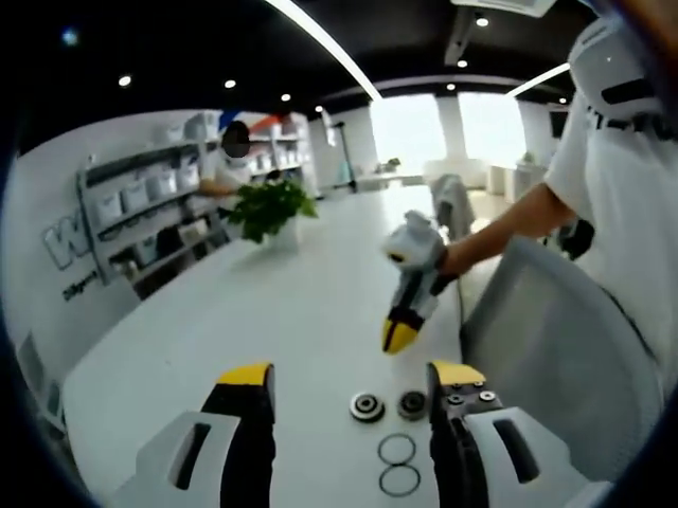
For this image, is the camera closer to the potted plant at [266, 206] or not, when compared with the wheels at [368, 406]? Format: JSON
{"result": false}
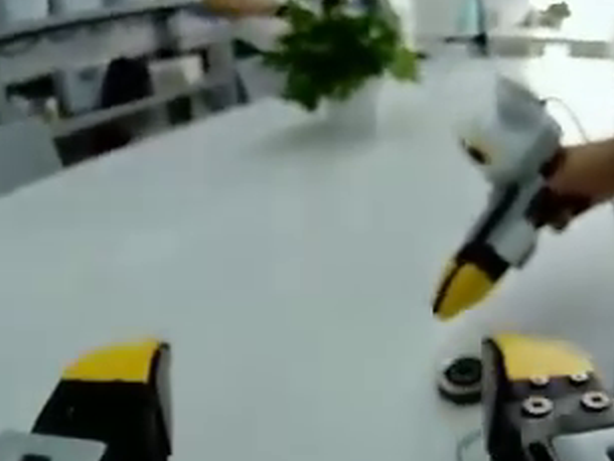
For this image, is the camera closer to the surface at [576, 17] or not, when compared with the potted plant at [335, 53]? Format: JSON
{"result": false}
